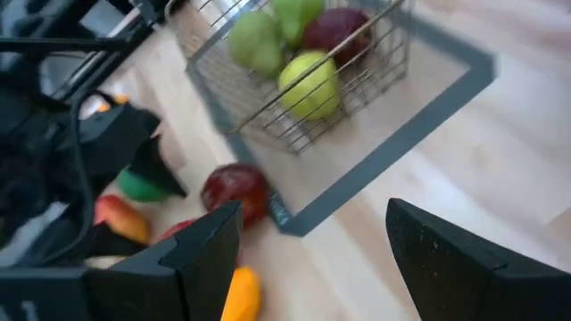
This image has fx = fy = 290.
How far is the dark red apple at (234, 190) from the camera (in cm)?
32.6
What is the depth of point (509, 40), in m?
0.292
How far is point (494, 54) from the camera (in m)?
0.294
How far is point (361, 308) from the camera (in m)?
0.262
